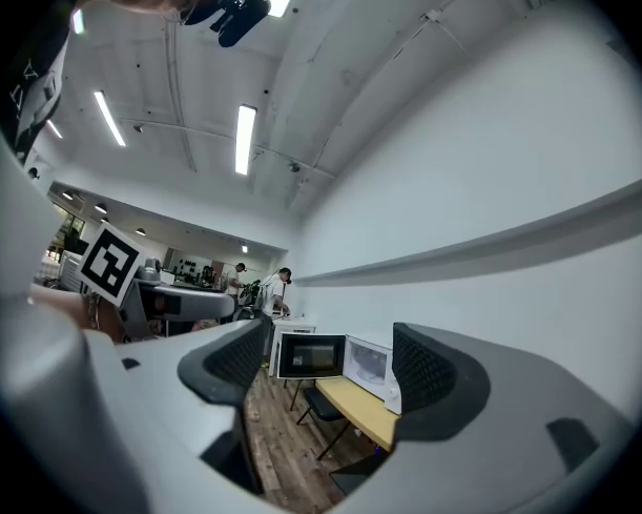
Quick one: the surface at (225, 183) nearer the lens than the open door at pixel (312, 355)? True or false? false
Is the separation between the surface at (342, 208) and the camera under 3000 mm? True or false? true
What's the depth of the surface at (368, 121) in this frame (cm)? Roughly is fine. ~144 cm
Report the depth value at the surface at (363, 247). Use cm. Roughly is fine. ~140 cm
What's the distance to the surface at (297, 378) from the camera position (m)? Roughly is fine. ~0.72 m
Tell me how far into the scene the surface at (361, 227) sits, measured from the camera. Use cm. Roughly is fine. ~149 cm
